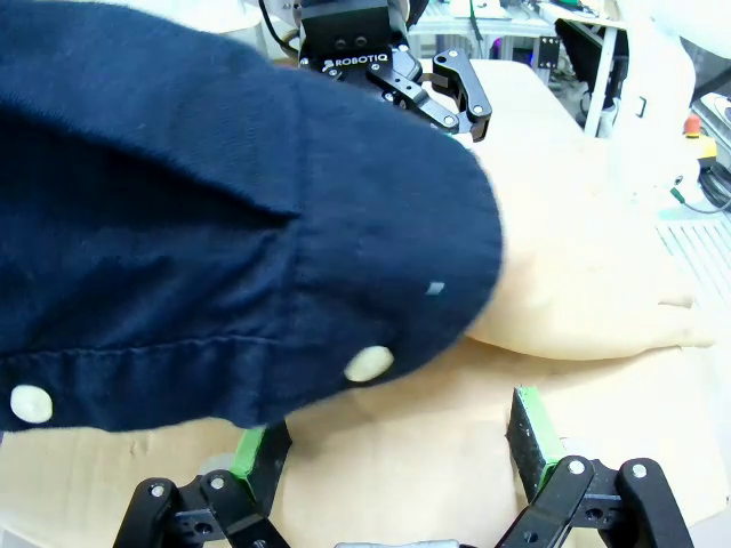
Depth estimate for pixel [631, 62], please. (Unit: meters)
Around 0.460 m.

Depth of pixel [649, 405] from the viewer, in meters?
Maybe 0.241 m.

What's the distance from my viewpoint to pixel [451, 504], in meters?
Depth: 0.217 m.

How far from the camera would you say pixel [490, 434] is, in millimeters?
Pixel [490, 434] sits about 243 mm away.

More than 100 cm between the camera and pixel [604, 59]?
yes

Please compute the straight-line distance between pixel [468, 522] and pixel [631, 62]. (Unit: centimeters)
roughly 62.1 cm

